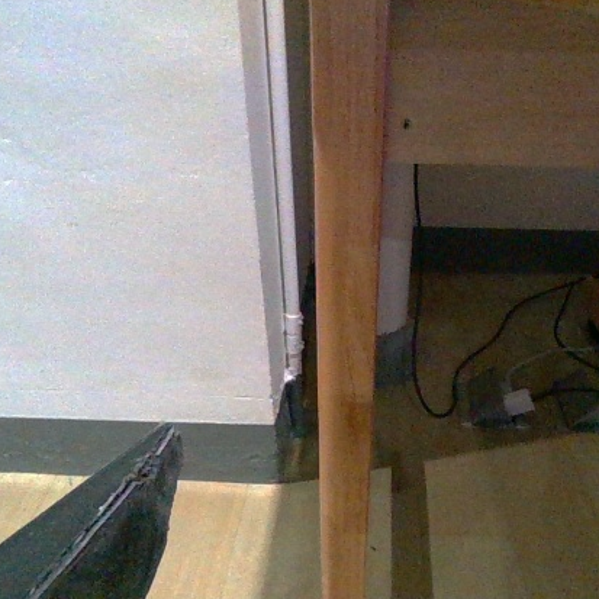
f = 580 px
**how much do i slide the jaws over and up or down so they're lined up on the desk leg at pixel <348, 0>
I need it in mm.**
left by 13, up by 68

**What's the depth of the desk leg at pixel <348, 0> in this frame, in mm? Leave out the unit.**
261

